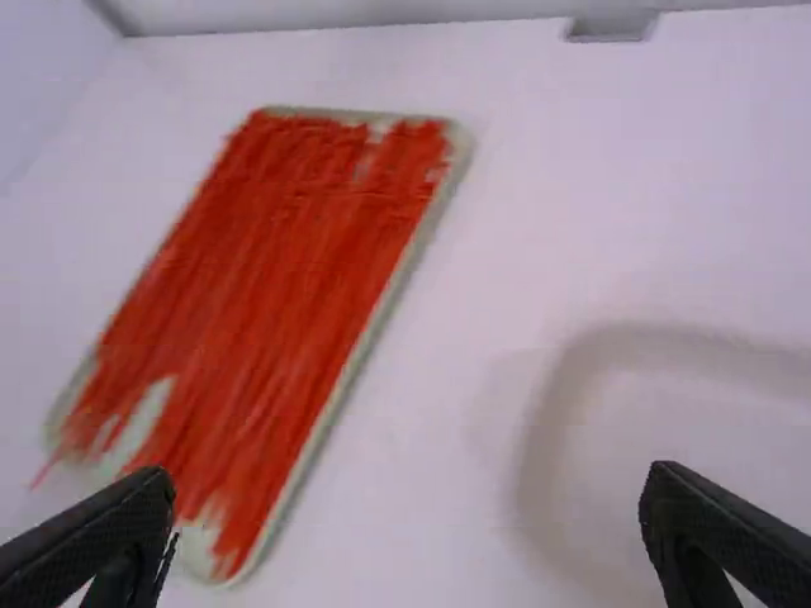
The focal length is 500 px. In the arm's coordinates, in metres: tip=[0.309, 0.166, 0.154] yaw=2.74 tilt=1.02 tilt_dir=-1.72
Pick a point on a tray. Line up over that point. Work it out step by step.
Tray: pixel (143, 403)
Going straight down, the gripper lands at: (556, 552)
Error right in the picture ≈ -0.306 m
Error up in the picture ≈ 0.114 m
Picture right, in the arm's axes = (cos(yaw), sin(yaw)) = (cos(2.74), sin(2.74)) = (-0.920, 0.391)
Picture up, in the arm's axes = (-sin(yaw), cos(yaw)) = (-0.391, -0.920)
Move = error right * picture right + error up * picture up = -0.306 * (-0.920, 0.391) + 0.114 * (-0.391, -0.920) = (0.237, -0.225) m
Goal = tip + move = (0.309, 0.166) + (0.237, -0.225) = (0.546, -0.059) m
Distance to move = sqrt(0.237^2 + (-0.225)^2) = 0.327 m
Already lined up (within 0.02 m)? 0.327 >= 0.02, so no
